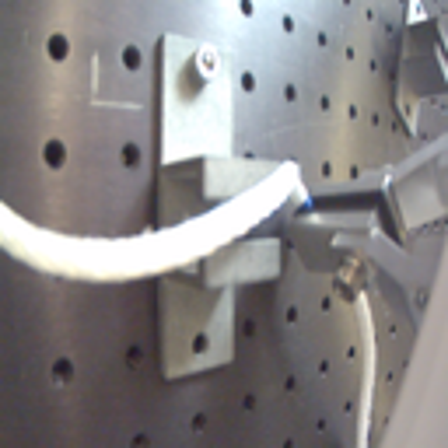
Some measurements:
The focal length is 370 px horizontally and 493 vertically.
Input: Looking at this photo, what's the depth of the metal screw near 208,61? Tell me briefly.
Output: 12.1 centimeters or so.
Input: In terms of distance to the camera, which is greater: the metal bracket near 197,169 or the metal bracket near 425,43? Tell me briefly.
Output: The metal bracket near 425,43 is further away.
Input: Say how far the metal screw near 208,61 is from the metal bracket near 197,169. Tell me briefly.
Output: Roughly 3.7 centimeters.
